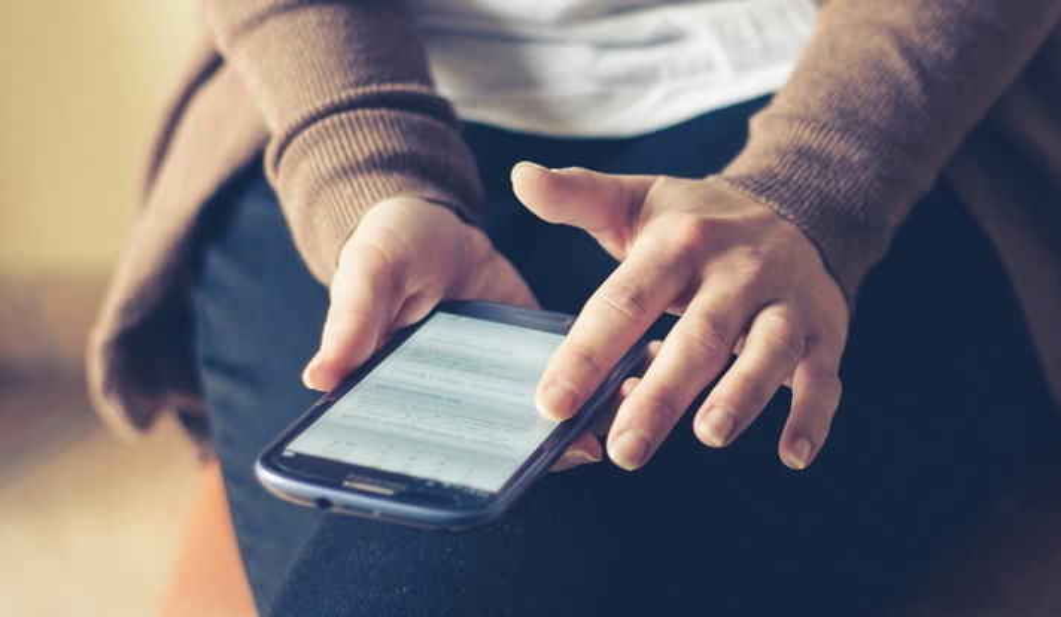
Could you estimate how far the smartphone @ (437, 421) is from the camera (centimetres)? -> 46.8
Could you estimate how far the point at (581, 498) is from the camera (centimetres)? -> 47.2
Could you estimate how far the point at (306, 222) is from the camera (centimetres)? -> 56.1
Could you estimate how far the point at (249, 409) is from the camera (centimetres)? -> 58.9
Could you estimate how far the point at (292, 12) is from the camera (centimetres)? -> 59.6
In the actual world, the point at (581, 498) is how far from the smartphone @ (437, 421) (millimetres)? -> 48
